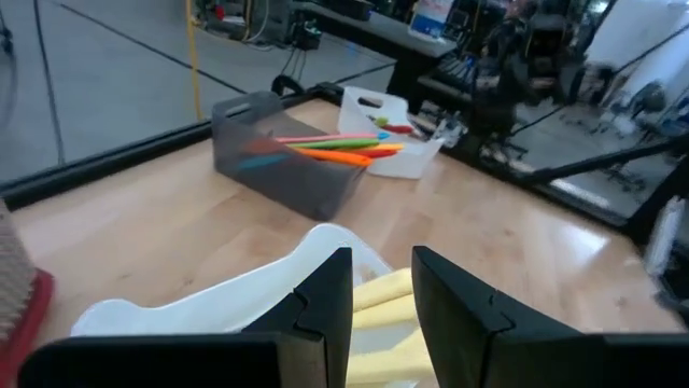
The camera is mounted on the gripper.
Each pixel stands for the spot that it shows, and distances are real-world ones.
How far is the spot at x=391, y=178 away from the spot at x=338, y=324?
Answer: 52.9 cm
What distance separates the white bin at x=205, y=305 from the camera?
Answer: 23.9 cm
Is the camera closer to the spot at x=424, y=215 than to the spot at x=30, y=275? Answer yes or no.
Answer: no
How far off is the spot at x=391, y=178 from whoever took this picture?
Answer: 59.2 cm
